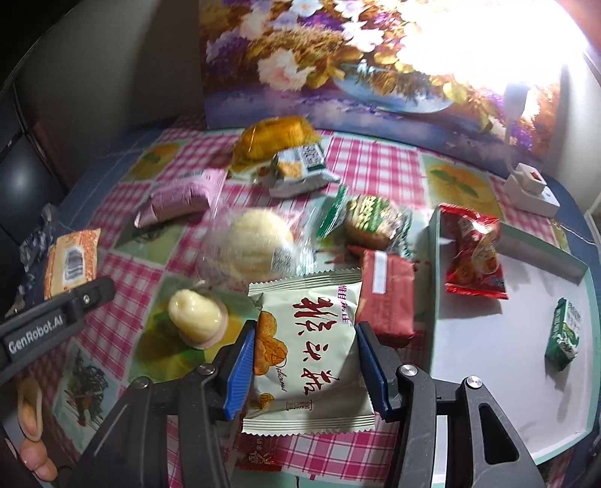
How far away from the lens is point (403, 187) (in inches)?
9.23

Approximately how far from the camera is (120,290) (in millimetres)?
193

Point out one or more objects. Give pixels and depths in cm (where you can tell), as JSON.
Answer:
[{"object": "red bag", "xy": [473, 255], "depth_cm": 14.5}, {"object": "tray", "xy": [507, 360]}, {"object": "green packet", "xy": [564, 332]}, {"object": "white packet", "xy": [306, 360], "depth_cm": 10.1}]

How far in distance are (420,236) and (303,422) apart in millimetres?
186

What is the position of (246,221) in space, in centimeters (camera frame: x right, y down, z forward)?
(-4.4, -3.2, 16.9)

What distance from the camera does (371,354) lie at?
0.09 metres

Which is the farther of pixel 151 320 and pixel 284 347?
pixel 151 320

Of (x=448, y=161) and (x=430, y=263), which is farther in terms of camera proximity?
(x=448, y=161)

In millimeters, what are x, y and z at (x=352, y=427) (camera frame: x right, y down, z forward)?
(23, 78, 89)

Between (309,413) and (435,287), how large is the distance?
0.12 metres

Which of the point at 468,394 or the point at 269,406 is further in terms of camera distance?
the point at 269,406

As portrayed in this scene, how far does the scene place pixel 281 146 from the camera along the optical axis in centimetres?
25.6

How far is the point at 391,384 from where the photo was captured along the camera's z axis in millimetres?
70

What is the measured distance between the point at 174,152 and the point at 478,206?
1.542ft

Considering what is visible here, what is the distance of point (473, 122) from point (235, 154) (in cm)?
33.9

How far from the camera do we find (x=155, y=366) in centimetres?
15.4

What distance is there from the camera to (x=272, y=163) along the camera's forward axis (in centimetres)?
24.3

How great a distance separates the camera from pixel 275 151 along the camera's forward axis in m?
0.26
